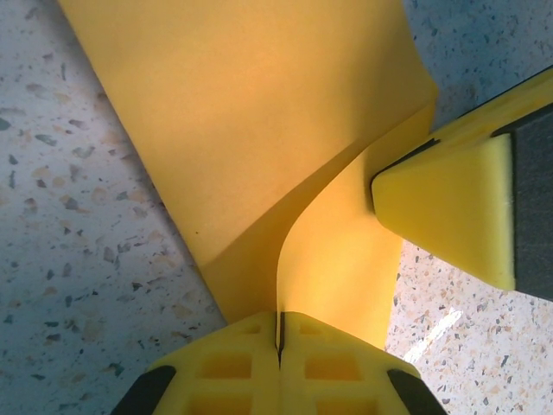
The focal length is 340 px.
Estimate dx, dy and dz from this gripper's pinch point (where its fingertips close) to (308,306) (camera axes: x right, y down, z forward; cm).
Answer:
(0.8, -0.6, 0.4)

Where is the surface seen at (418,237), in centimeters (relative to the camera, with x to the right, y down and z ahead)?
(3.8, 0.8, 8.9)

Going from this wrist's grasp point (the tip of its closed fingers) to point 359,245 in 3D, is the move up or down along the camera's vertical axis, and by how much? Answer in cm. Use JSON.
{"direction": "up", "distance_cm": 2.2}

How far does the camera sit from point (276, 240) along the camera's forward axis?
0.094 metres

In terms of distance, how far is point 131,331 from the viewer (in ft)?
0.267

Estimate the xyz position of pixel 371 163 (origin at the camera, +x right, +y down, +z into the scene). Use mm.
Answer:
(29, -13, 103)

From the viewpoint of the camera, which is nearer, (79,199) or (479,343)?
(79,199)

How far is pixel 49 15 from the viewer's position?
0.237ft

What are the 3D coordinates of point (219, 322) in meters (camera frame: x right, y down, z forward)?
(-0.015, 0.031, 0.090)

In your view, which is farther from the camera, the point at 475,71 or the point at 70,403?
the point at 475,71

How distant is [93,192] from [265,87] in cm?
5.0

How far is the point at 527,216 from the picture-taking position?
0.223 ft

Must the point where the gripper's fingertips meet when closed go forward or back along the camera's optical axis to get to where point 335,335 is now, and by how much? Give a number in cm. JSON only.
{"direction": "back", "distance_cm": 1.8}

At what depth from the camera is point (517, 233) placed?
70 millimetres

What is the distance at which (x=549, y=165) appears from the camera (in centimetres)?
6.4

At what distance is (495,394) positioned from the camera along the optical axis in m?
0.136

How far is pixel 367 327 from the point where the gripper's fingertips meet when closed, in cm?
3.1

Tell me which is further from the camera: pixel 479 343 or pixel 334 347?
pixel 479 343

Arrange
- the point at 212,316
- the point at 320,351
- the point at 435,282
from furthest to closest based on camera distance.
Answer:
the point at 435,282 > the point at 212,316 > the point at 320,351

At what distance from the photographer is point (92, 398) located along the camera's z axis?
79 millimetres

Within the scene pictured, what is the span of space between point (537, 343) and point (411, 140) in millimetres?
113

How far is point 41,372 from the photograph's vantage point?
2.94 inches

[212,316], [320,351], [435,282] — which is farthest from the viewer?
[435,282]

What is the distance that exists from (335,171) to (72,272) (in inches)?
2.87
